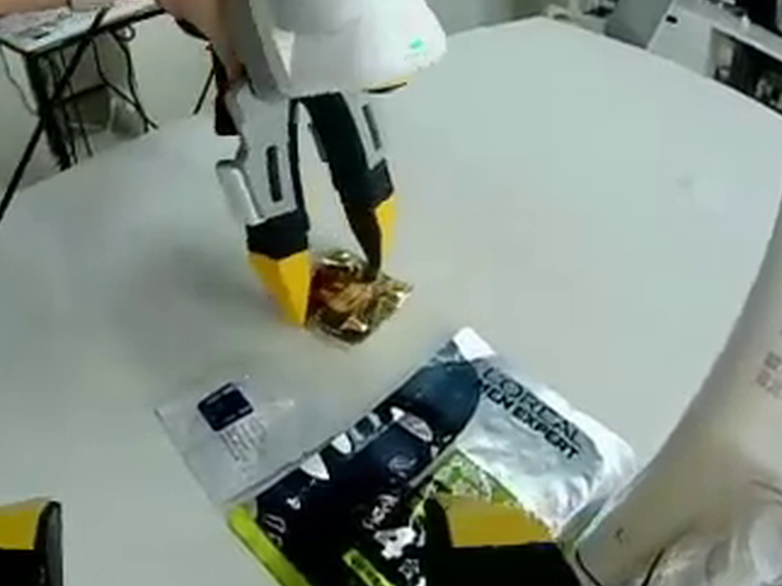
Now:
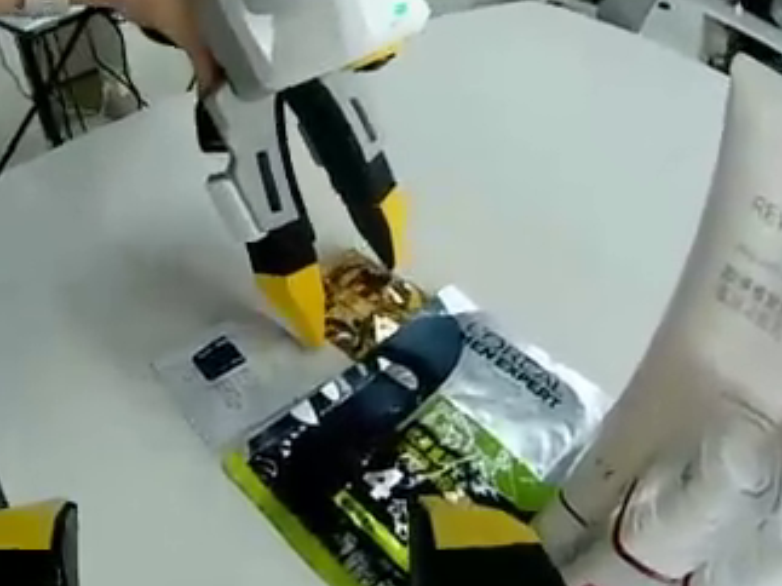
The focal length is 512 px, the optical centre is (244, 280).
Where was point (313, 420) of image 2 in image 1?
[323, 474]
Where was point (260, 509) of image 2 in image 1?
[266, 568]
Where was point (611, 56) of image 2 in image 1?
[623, 76]
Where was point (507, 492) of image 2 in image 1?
hidden
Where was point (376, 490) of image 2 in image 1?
[388, 549]
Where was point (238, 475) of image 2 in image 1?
[244, 532]
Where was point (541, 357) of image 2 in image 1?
[559, 404]
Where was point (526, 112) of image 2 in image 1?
[541, 137]
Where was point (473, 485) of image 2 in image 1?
hidden
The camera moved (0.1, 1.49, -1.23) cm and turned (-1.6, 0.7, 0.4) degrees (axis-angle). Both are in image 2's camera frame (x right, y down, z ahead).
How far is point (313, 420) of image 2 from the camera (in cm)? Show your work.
Same point in image 1: (323, 474)
Lens distortion: too large to triangulate
Estimated depth ≈ 22.6 cm
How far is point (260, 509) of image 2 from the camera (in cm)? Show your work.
Same point in image 1: (266, 568)
Lens distortion: too large to triangulate
Estimated depth ≈ 19.8 cm
